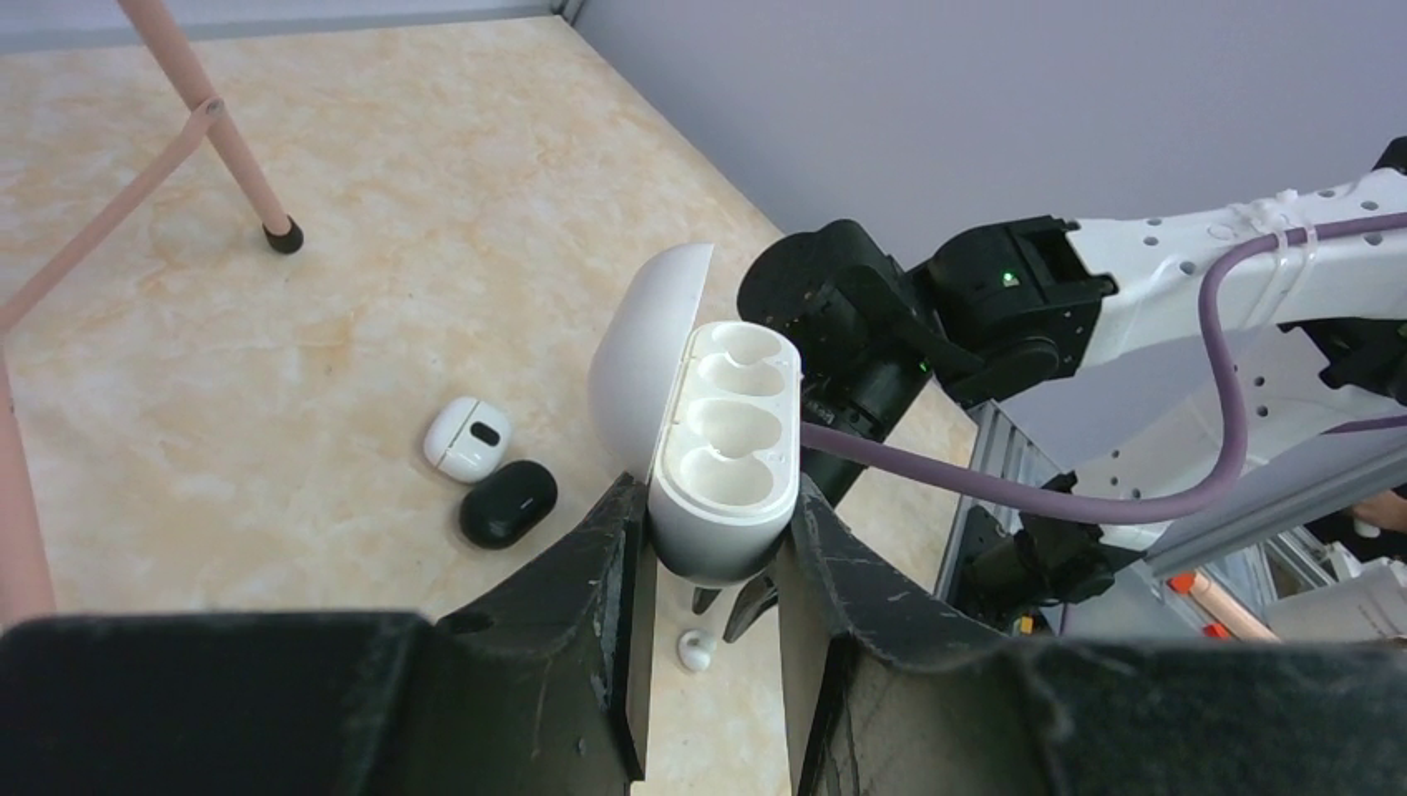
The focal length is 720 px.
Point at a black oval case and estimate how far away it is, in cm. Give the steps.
Position in the image: (510, 498)
Edge pixels: (466, 539), (546, 469)
Apparent span = √((546 - 466)² + (539 - 469)²) = 106 px
Physical span ≈ 6.3 cm
Distance = focal length · physical span / apparent span = 720 · 6.3 / 106 = 42.8 cm
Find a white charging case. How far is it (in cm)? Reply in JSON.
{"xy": [691, 388], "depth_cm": 12.6}
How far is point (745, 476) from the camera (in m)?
0.12
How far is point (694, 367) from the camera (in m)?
0.13
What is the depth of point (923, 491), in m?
0.71
